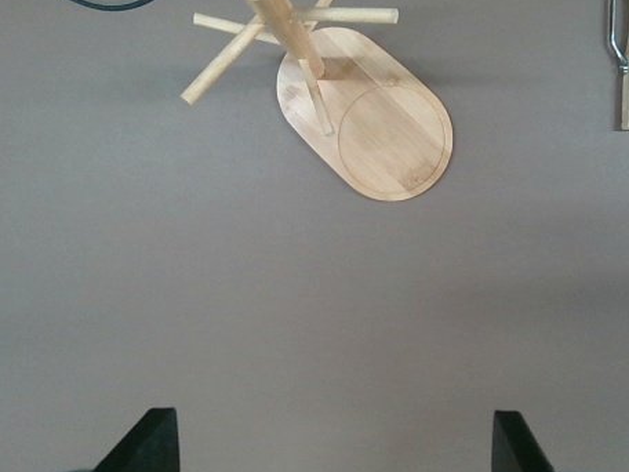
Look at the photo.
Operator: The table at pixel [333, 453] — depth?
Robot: 65.6 centimeters
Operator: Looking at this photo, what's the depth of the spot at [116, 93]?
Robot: 63.4 centimeters
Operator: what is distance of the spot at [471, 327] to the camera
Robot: 61.8 centimeters
